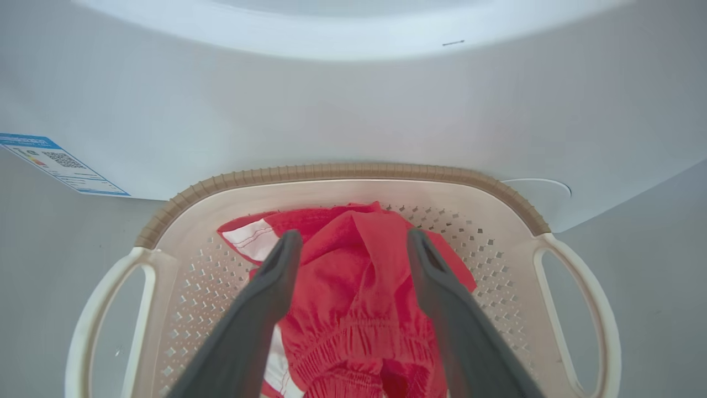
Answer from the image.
the spot at pixel 524,183 depth (from camera)	29 cm.
